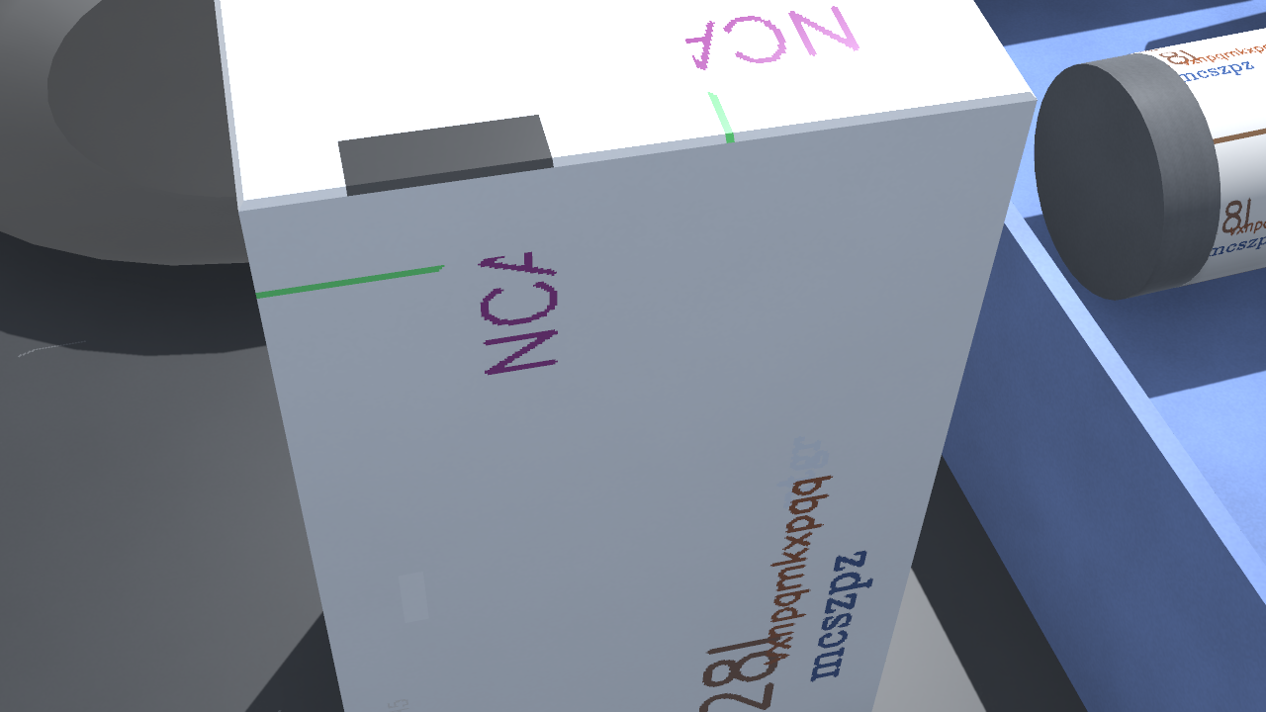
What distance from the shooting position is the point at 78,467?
370 mm

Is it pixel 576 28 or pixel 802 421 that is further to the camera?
pixel 802 421

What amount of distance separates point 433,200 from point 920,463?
9.7cm

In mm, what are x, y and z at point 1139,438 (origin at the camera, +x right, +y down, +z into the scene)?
(92, 15, 291)

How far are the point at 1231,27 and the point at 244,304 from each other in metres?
0.308

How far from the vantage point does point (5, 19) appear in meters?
0.467

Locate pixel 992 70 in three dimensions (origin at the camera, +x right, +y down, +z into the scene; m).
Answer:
(0.044, -0.035, 0.196)

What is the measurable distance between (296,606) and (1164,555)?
7.06 inches

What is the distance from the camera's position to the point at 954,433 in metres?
0.370

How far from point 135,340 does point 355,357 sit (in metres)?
0.218

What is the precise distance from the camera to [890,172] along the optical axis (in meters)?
0.197

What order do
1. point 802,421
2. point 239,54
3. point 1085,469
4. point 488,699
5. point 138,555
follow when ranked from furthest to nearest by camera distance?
point 138,555 → point 1085,469 → point 488,699 → point 802,421 → point 239,54

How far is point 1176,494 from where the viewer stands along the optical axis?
283 millimetres

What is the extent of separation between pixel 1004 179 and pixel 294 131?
0.288 ft

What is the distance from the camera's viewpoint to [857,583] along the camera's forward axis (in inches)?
10.49

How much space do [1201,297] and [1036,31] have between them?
0.377ft

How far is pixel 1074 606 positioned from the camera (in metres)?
0.330

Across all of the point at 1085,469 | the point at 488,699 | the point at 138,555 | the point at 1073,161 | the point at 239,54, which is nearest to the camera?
the point at 239,54

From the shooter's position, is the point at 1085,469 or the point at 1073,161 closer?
the point at 1085,469

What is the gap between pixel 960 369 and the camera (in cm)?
23.0

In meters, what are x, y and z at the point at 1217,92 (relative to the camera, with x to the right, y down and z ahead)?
(0.137, -0.062, 0.376)

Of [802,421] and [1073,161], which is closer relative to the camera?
[802,421]

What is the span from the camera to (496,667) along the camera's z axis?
0.259 m
